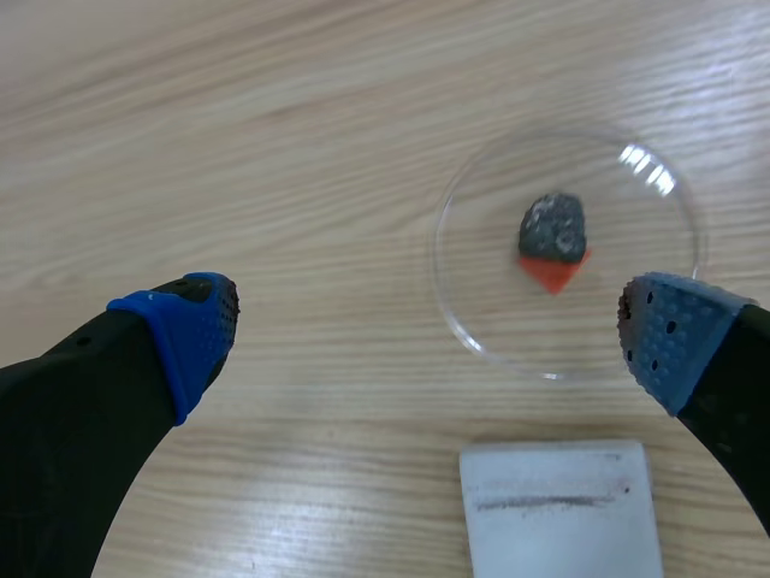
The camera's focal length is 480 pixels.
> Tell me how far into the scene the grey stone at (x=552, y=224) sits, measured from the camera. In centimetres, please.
Maybe 16 cm.
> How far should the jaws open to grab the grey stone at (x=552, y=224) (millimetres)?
About 20 mm across.
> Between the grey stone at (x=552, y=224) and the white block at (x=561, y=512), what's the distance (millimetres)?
That's roughly 96 mm.
